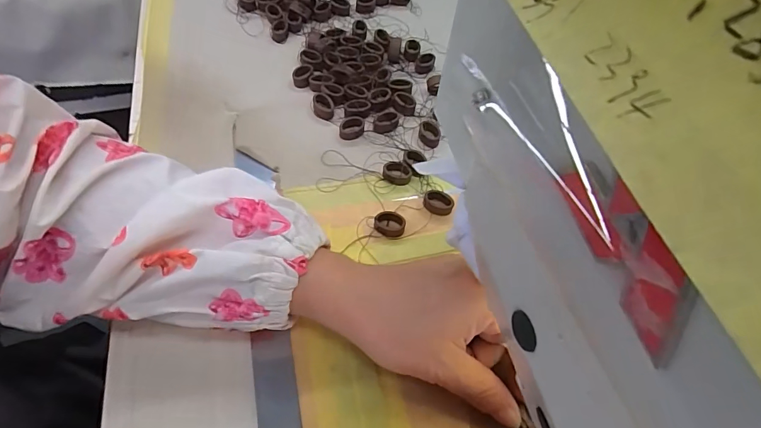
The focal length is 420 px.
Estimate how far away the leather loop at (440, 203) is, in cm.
29.1
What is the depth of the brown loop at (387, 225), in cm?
28.0
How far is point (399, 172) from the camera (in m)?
0.30
